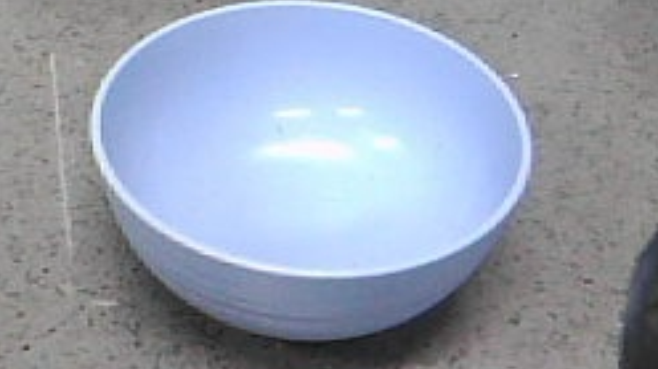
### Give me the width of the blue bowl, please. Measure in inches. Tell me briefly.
5.0 inches, roughly.

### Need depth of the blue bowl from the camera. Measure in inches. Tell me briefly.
Roughly 17.9 inches from the viewpoint.

